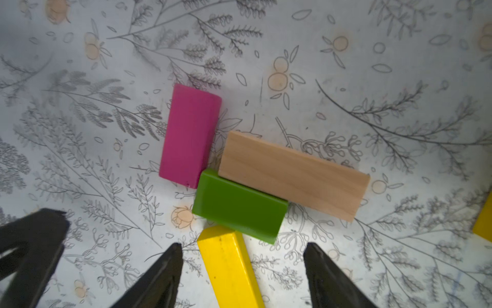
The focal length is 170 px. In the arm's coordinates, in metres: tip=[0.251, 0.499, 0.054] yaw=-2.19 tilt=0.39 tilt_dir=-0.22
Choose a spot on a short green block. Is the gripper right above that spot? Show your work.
Short green block: at (239, 207)
Going straight down, the gripper lands at: (249, 230)
Error right in the image ≈ -0.007 m
Error up in the image ≈ 0.016 m
Image right, in the arm's axes = (cos(yaw), sin(yaw)) = (cos(-2.19), sin(-2.19)) = (-0.580, -0.814)
Image up, in the arm's axes = (-sin(yaw), cos(yaw)) = (0.814, -0.580)
Move = error right × image right + error up × image up = -0.007 × (-0.580, -0.814) + 0.016 × (0.814, -0.580) = (0.017, -0.004) m
New position = tip + move = (0.251, 0.499) + (0.017, -0.004) = (0.268, 0.495) m
Distance to move = √(0.017² + (-0.004)²) = 0.017 m
Lined up (within 0.02 m)? 0.017 < 0.02, so yes
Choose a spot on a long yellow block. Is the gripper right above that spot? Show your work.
Long yellow block: at (230, 266)
Going straight down, the gripper lands at: (249, 230)
Error right in the image ≈ -0.014 m
Error up in the image ≈ -0.027 m
Image right, in the arm's axes = (cos(yaw), sin(yaw)) = (cos(-2.19), sin(-2.19)) = (-0.580, -0.814)
Image up, in the arm's axes = (-sin(yaw), cos(yaw)) = (0.814, -0.580)
Move = error right × image right + error up × image up = -0.014 × (-0.580, -0.814) + (-0.027) × (0.814, -0.580) = (-0.014, 0.027) m
New position = tip + move = (0.251, 0.499) + (-0.014, 0.027) = (0.237, 0.526) m
Distance to move = √((-0.014)² + 0.027²) = 0.030 m
Lined up (within 0.02 m)? 0.030 ≥ 0.02, so no
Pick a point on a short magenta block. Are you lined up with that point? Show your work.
Short magenta block: at (190, 137)
Going straight down, the gripper lands at: (249, 230)
Error right in the image ≈ -0.039 m
Error up in the image ≈ 0.058 m
Image right, in the arm's axes = (cos(yaw), sin(yaw)) = (cos(-2.19), sin(-2.19)) = (-0.580, -0.814)
Image up, in the arm's axes = (-sin(yaw), cos(yaw)) = (0.814, -0.580)
Move = error right × image right + error up × image up = -0.039 × (-0.580, -0.814) + 0.058 × (0.814, -0.580) = (0.070, -0.002) m
New position = tip + move = (0.251, 0.499) + (0.070, -0.002) = (0.321, 0.497) m
Distance to move = √(0.070² + (-0.002)²) = 0.070 m
Lined up (within 0.02 m)? 0.070 ≥ 0.02, so no
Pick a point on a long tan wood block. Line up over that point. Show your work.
Long tan wood block: at (293, 175)
Going straight down, the gripper lands at: (249, 230)
Error right in the image ≈ 0.028 m
Error up in the image ≈ 0.037 m
Image right, in the arm's axes = (cos(yaw), sin(yaw)) = (cos(-2.19), sin(-2.19)) = (-0.580, -0.814)
Image up, in the arm's axes = (-sin(yaw), cos(yaw)) = (0.814, -0.580)
Move = error right × image right + error up × image up = 0.028 × (-0.580, -0.814) + 0.037 × (0.814, -0.580) = (0.014, -0.044) m
New position = tip + move = (0.251, 0.499) + (0.014, -0.044) = (0.265, 0.455) m
Distance to move = √(0.014² + (-0.044)²) = 0.046 m
Already lined up (within 0.02 m)? 0.046 ≥ 0.02, so no
